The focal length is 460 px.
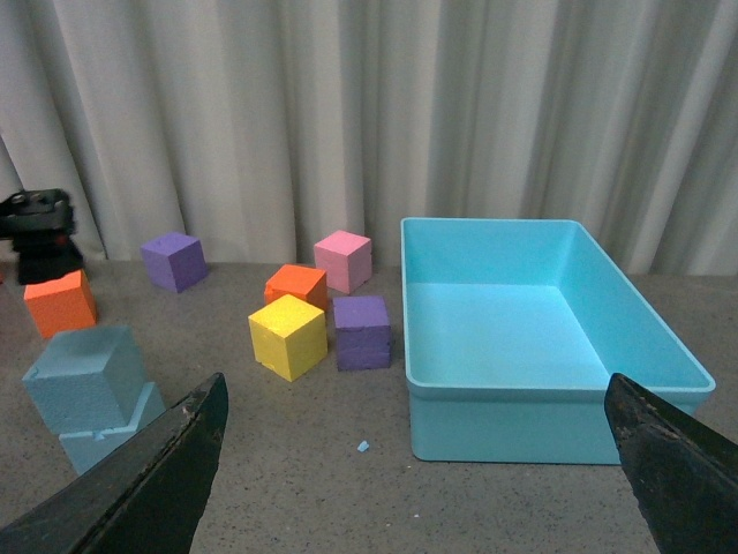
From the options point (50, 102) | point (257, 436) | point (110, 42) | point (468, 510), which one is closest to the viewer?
point (468, 510)

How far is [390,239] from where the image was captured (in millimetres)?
760

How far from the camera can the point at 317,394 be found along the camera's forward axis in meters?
0.48

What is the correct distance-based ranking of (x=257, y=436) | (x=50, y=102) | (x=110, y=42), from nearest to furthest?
(x=257, y=436) → (x=110, y=42) → (x=50, y=102)

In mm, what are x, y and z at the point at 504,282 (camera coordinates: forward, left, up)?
(675, -198, 1)

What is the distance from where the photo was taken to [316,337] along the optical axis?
51.0 cm

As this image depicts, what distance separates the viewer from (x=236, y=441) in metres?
0.43

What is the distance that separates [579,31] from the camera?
602 millimetres

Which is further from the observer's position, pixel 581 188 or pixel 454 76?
pixel 581 188

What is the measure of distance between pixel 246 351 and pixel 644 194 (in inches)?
24.42

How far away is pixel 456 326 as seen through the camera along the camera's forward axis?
0.59 metres

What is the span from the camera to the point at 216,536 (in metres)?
0.35

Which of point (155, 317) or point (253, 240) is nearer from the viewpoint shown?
point (155, 317)

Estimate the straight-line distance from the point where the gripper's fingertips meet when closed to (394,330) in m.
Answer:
0.48

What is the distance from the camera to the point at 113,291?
0.67 metres

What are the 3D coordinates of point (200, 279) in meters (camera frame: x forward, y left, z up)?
(0.693, 0.256, 0.004)

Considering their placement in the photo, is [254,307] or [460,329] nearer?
[460,329]

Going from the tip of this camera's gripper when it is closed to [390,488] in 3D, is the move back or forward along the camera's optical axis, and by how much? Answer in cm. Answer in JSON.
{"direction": "forward", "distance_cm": 28.7}

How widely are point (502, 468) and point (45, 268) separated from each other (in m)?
0.39

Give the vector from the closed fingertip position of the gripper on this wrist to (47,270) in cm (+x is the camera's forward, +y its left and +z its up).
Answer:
(20.8, 22.6, 3.1)

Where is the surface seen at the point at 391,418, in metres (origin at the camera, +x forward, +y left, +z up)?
(0.454, -0.022, -0.134)

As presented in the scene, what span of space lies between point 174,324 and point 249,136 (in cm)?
27.6

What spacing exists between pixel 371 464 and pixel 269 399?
0.13 metres

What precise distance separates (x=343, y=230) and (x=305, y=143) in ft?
0.46

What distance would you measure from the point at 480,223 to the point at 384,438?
1.106 feet

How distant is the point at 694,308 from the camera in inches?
24.76

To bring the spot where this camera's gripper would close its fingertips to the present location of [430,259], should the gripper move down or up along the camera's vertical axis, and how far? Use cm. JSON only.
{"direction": "up", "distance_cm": 5.7}
